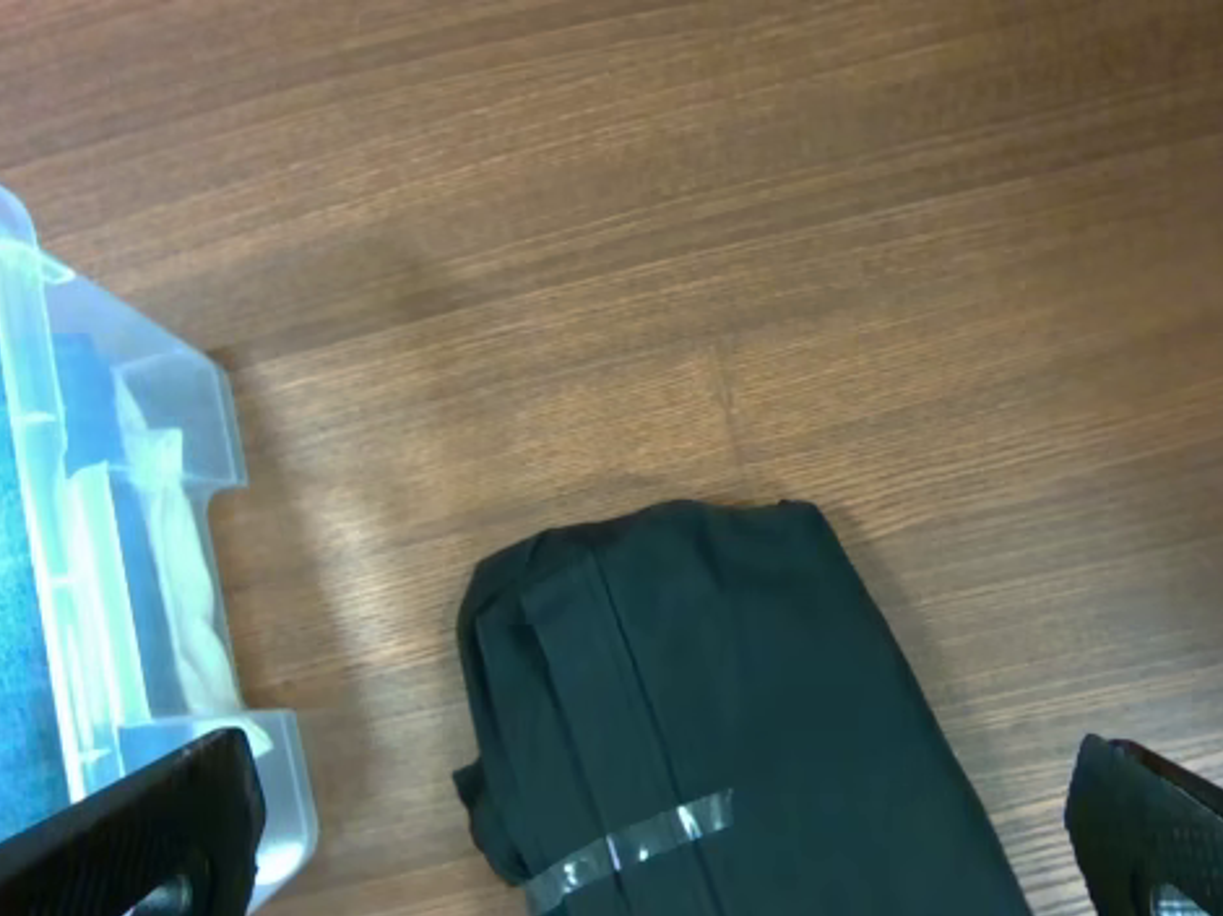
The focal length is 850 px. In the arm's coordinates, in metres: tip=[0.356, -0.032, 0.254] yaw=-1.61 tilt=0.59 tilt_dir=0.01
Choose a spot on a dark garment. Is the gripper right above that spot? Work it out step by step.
Dark garment: at (683, 662)
Going straight down, the gripper lands at: (707, 653)
Offset right in the picture: about -0.009 m
Offset up in the picture: about -0.003 m
Picture right, in the arm's axes = (cos(yaw), sin(yaw)) = (cos(-1.61), sin(-1.61)) = (-0.039, -0.999)
Picture up, in the arm's axes = (-sin(yaw), cos(yaw)) = (0.999, -0.039)
Move = offset right * picture right + offset up * picture up = -0.009 * (-0.039, -0.999) + (-0.003) * (0.999, -0.039) = (-0.003, 0.009) m
New position = tip + move = (0.356, -0.032) + (-0.003, 0.009) = (0.353, -0.023) m
Length of the move = sqrt((-0.003)^2 + 0.009^2) = 0.009 m
Lined up (within 0.02 m)? 0.009 < 0.02, so yes
